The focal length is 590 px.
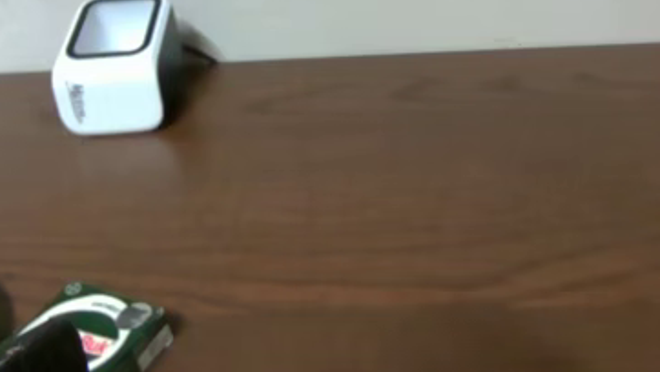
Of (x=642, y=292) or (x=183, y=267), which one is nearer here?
(x=642, y=292)

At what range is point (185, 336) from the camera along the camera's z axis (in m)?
0.320

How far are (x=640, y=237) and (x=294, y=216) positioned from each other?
21.4cm

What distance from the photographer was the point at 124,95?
489 millimetres

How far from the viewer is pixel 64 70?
0.487 metres

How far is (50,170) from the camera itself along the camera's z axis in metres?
0.475

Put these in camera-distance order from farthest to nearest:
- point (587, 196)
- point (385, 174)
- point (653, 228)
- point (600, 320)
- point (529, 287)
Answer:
point (385, 174), point (587, 196), point (653, 228), point (529, 287), point (600, 320)

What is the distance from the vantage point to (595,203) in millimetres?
370

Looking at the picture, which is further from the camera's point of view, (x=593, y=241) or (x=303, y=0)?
(x=303, y=0)

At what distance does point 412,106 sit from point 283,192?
14.9 cm

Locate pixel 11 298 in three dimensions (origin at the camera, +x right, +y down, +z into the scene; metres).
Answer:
(-0.183, 0.064, 0.360)

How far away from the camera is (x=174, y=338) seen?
32.0 centimetres

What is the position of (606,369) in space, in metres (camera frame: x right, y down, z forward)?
(0.129, 0.085, 0.272)

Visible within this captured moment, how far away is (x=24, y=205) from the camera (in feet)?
1.444

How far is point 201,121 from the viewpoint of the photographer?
0.516 metres

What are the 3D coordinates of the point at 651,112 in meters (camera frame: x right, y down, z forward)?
(0.258, -0.059, 0.453)

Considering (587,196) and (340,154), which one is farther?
(340,154)

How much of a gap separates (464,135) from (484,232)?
114 mm

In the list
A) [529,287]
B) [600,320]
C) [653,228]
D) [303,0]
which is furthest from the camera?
[303,0]

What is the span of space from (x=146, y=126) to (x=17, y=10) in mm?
237

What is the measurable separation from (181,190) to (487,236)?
218 millimetres

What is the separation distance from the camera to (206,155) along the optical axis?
0.469 meters

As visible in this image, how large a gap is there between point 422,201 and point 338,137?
0.108 meters
